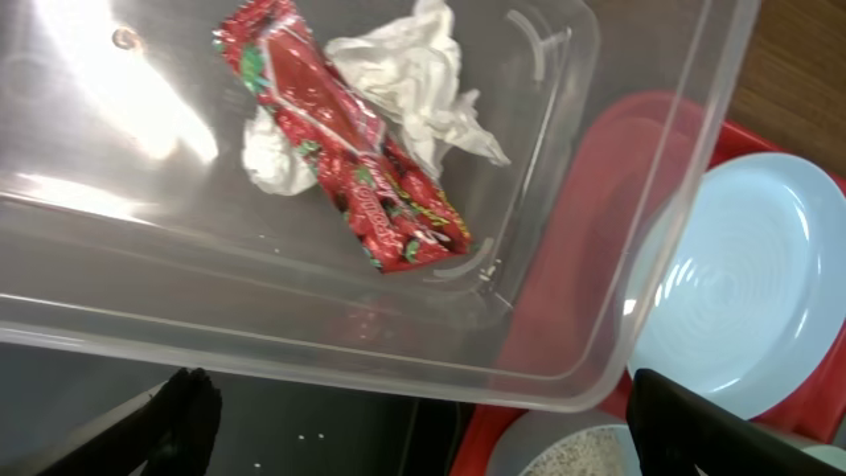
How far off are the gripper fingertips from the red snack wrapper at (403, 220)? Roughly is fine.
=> 0.11m.
